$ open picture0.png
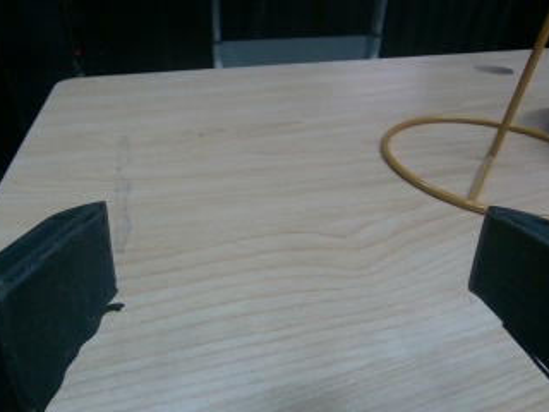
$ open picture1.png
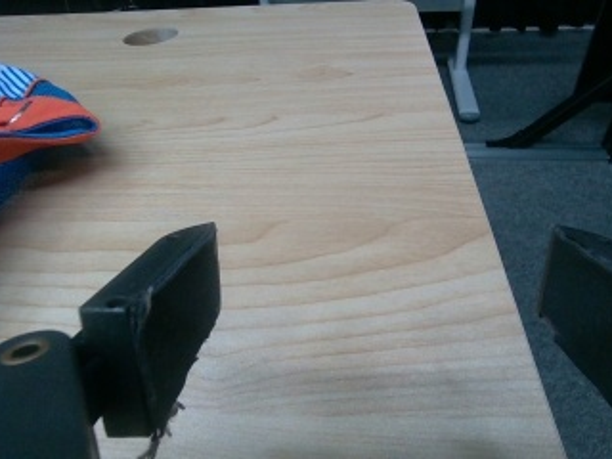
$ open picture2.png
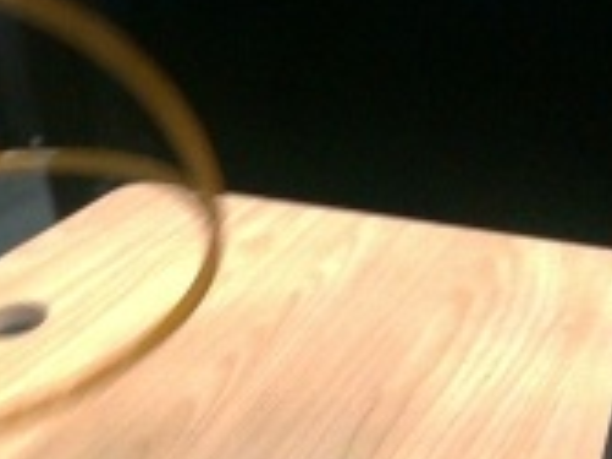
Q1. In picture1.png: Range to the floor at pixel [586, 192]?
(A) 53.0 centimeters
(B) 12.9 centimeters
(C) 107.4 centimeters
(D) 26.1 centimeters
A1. (C) 107.4 centimeters

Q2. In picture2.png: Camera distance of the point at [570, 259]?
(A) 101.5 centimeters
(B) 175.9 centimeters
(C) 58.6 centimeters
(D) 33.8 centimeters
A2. (C) 58.6 centimeters

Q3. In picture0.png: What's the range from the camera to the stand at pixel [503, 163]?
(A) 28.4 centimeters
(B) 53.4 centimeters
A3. (A) 28.4 centimeters

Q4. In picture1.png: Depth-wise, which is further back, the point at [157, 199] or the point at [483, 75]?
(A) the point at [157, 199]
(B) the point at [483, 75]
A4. (B) the point at [483, 75]

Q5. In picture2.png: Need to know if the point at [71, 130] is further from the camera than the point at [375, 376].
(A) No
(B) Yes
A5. (B) Yes

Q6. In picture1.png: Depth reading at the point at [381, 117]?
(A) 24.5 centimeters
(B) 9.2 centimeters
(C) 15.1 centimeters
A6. (A) 24.5 centimeters

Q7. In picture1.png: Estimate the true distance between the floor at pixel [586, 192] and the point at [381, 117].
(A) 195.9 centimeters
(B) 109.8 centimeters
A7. (B) 109.8 centimeters

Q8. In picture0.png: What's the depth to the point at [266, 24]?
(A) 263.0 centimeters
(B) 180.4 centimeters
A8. (B) 180.4 centimeters

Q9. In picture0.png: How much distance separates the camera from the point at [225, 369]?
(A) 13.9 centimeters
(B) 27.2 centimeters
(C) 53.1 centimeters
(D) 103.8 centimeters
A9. (A) 13.9 centimeters

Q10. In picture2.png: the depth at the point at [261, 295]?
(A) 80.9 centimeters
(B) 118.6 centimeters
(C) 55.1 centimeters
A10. (C) 55.1 centimeters

